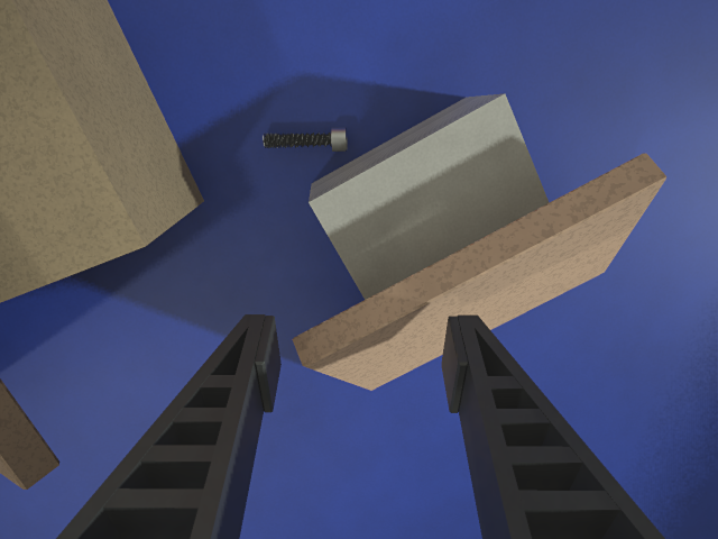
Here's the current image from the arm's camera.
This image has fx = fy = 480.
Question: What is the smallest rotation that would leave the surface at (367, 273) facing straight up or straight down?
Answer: About 0°

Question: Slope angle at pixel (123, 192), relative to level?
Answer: About 90°

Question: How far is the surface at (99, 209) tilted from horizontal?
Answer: About 0°

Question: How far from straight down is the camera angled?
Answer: About 19°

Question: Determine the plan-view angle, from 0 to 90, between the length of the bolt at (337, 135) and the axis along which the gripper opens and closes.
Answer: About 1°

